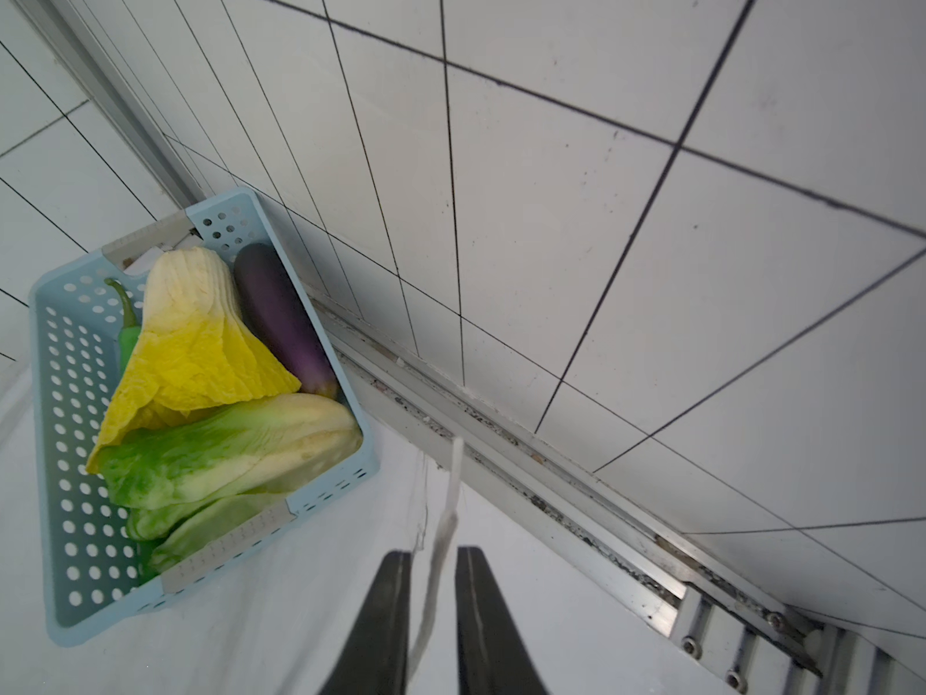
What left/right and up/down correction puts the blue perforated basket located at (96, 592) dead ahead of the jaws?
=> 223 mm left; 160 mm down.
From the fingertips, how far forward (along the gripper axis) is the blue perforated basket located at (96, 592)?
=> 97 mm.
